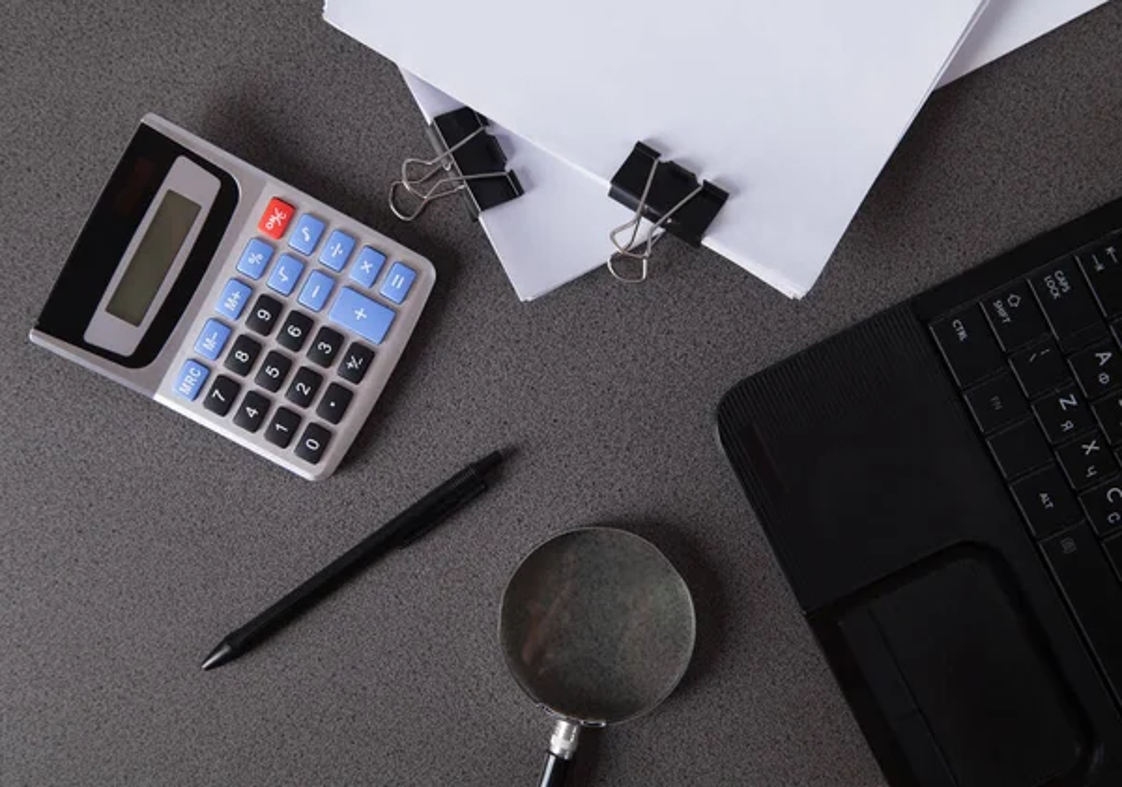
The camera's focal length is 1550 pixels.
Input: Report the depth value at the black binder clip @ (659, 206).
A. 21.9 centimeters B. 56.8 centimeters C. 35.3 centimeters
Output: B.
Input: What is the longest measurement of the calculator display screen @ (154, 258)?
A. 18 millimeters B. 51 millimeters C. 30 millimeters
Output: B.
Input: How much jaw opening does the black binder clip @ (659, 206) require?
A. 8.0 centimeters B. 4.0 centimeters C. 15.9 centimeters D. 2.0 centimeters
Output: B.
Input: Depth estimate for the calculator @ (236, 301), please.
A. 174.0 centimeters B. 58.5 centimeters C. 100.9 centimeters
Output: B.
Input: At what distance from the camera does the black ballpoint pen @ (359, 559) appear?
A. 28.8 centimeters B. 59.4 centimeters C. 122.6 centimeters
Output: B.
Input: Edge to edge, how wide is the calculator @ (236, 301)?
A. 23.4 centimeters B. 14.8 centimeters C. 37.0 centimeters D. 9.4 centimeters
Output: D.
